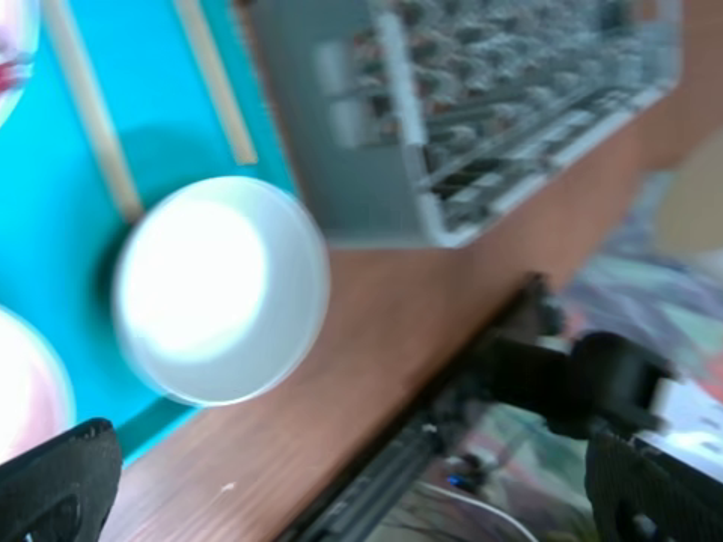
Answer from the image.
Prompt: Distance of the surface at <543, 172> relative to the surface at <79, 277>? Use a full sentence.
Response: Measured point to point, the surface at <79, 277> and the surface at <543, 172> are 12.6 inches apart.

Prompt: Okay, the surface at <70, 82> versus the surface at <543, 172>: which one's closer to the camera? Use a full sentence.
Response: From the camera's viewpoint, the closer of the surface at <70, 82> and the surface at <543, 172> is the surface at <70, 82>.

Prompt: Depth of the surface at <79, 277> from the viewer? Use a full sentence.
Response: The camera depth at the surface at <79, 277> is 9.7 inches.

Prompt: Compare the depth of the surface at <535, 137> and the surface at <2, 95>. Which is farther? Use a full sentence.
Response: In terms of distance to the camera, between the surface at <535, 137> and the surface at <2, 95> the larger belongs to the surface at <535, 137>.

Prompt: what is distance between the surface at <535, 137> and the surface at <2, 95>
Use a full sentence.
Response: A string stretched from the surface at <535, 137> to the surface at <2, 95> would measure 16.2 inches.

Prompt: How far from the camera would you say the surface at <187, 384> is? Use a full sentence.
Response: Looking through the camera, the surface at <187, 384> is about 10.3 inches away.

Prompt: Tell me how far into the scene the surface at <348, 149> sits, measured from the camera. Use a full sentence.
Response: In camera coordinates, the surface at <348, 149> has a depth of 11.8 inches.

Prompt: What is the true 3D distance from the surface at <187, 384> to the surface at <70, 82>? Use a full sentence.
Response: The actual distance between the surface at <187, 384> and the surface at <70, 82> is close to 6.4 inches.

